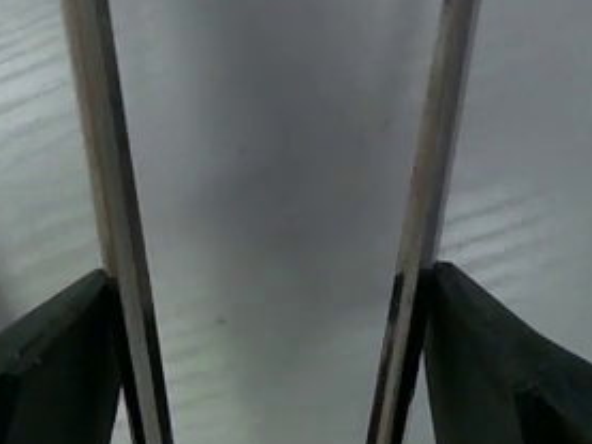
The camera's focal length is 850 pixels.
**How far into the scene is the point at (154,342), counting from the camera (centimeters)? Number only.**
18.9

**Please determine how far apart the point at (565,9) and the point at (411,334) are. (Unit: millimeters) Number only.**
75

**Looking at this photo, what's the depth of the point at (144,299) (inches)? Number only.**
7.3

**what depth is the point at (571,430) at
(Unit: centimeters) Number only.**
7.7

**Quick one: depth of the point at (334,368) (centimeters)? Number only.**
19.2

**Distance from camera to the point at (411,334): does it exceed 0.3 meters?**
No.

